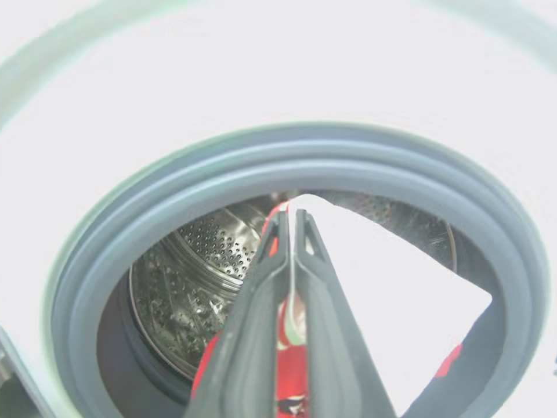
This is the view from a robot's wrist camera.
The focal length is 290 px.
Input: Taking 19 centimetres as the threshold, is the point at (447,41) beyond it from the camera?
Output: no
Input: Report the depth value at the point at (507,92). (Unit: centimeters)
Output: 13.1 centimetres
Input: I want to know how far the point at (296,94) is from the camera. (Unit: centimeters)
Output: 14.0 centimetres
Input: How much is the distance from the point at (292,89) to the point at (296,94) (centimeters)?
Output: 0.3 centimetres
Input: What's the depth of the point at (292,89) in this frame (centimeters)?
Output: 13.9 centimetres
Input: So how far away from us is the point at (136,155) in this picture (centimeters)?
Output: 15.2 centimetres
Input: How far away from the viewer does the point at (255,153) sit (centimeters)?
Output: 14.7 centimetres
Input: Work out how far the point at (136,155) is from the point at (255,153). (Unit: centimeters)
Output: 6.2 centimetres
